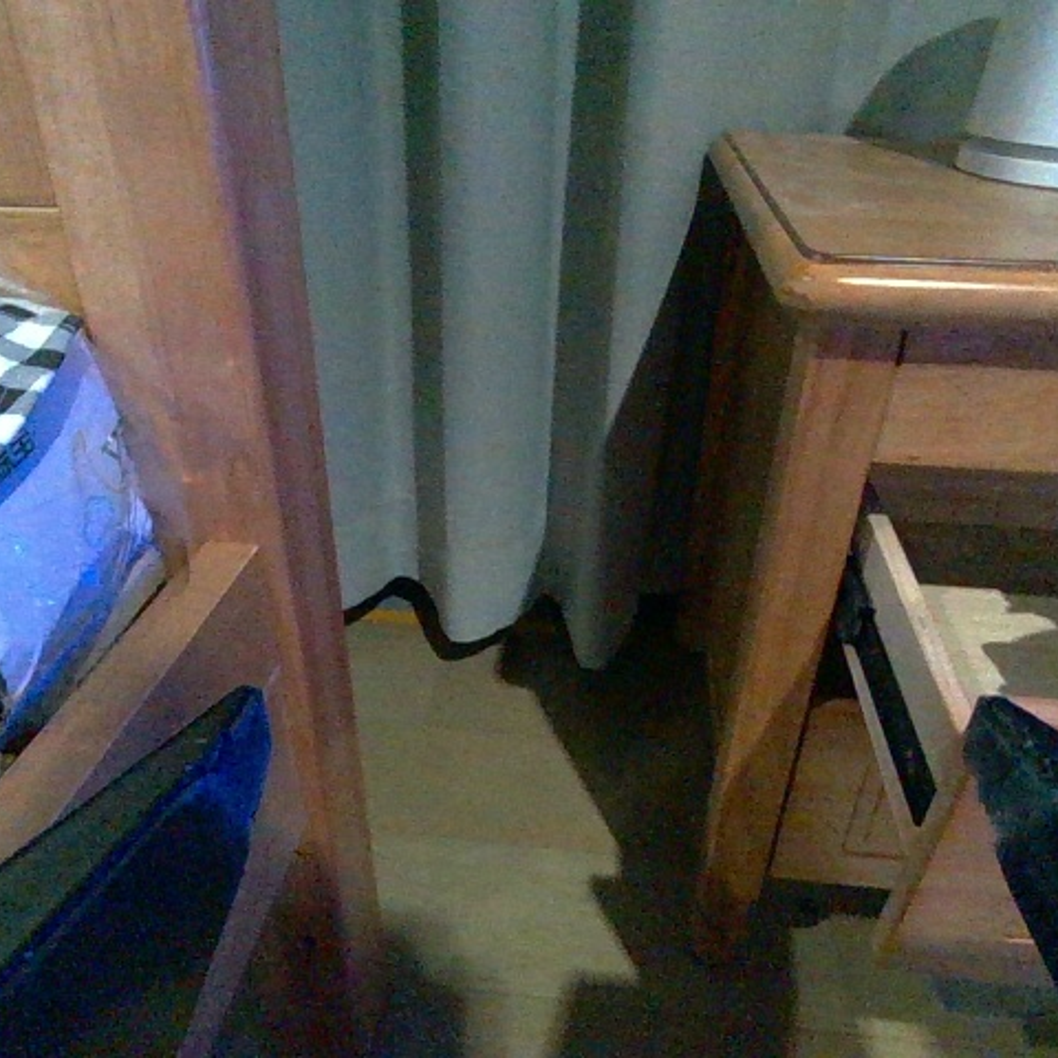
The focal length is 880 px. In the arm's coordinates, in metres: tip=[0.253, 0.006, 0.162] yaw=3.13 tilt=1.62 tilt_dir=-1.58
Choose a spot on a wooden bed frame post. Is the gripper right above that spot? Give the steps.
Wooden bed frame post: pixel (195, 378)
Spot straight below the gripper: below the image
Offset right in the image ≈ -0.128 m
Offset up in the image ≈ 0.218 m
Image right, in the arm's axes = (cos(yaw), sin(yaw)) = (cos(3.13), sin(3.13)) = (-1.000, 0.012)
Image up, in the arm's axes = (-sin(yaw), cos(yaw)) = (-0.012, -1.000)
Move = offset right * image right + offset up * image up = -0.128 * (-1.000, 0.012) + 0.218 * (-0.012, -1.000) = (0.125, -0.220) m
Goal = tip + move = (0.253, 0.006) + (0.125, -0.220) = (0.378, -0.214) m
Length of the move = sqrt(0.125^2 + (-0.220)^2) = 0.253 m
Lined up (within 0.02 m)? 0.253 >= 0.02, so no
